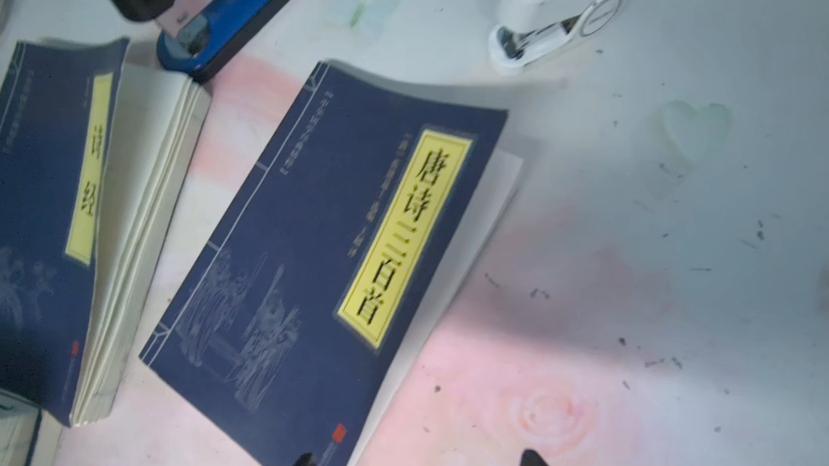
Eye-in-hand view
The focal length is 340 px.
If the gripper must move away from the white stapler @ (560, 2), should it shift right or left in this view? left
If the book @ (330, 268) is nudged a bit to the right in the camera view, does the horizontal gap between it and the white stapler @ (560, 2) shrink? yes
